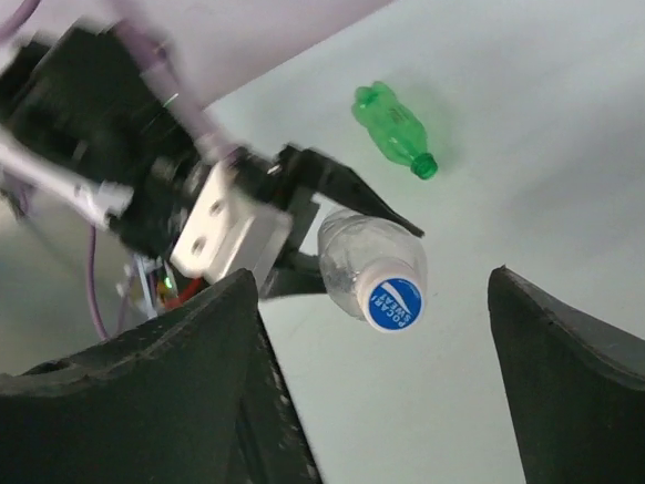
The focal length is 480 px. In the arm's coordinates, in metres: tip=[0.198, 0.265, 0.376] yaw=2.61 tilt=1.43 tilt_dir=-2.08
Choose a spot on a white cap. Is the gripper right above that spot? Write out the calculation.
White cap: at (390, 292)
Going straight down, the gripper lands at: (452, 431)
Error right in the picture ≈ -0.005 m
Error up in the picture ≈ 0.022 m
Picture right, in the arm's axes = (cos(yaw), sin(yaw)) = (cos(2.61), sin(2.61)) = (-0.862, 0.507)
Picture up, in the arm's axes = (-sin(yaw), cos(yaw)) = (-0.507, -0.862)
Move = error right * picture right + error up * picture up = -0.005 * (-0.862, 0.507) + 0.022 * (-0.507, -0.862) = (-0.007, -0.021) m
Goal = tip + move = (0.198, 0.265) + (-0.007, -0.021) = (0.191, 0.244) m
Distance to move = sqrt((-0.007)^2 + (-0.021)^2) = 0.022 m
Lined up (within 0.02 m)? 0.022 >= 0.02, so no
